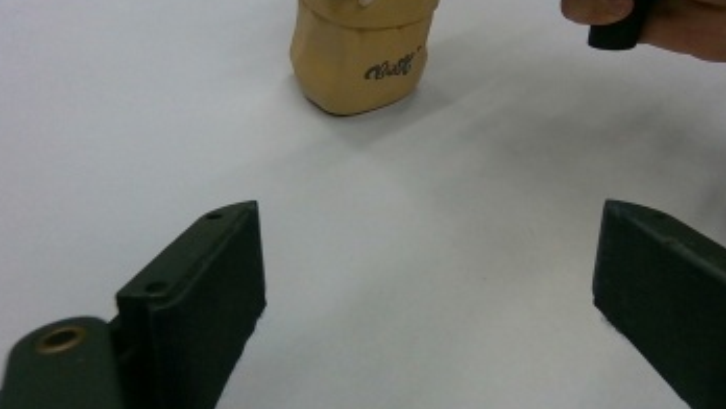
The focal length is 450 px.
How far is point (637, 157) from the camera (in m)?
0.290
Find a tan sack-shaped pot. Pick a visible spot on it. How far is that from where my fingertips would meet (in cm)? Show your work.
Where the fingertips would meet: pixel (435, 220), depth ≈ 11.2 cm
Tan sack-shaped pot: pixel (359, 51), depth ≈ 23.8 cm
Forward = object depth - fingertip depth = 23.8 - 11.2 = 12.6 cm
Right of the fingertips ≈ -2.8 cm
Down from the fingertips ≈ -8.2 cm
Total distance = sqrt(forward^2 + right^2 + down^2) = sqrt(12.6^2 + (-2.8)^2 + (-8.2)^2) = 15.3 cm
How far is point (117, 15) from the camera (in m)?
0.307
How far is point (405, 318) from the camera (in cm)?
19.9
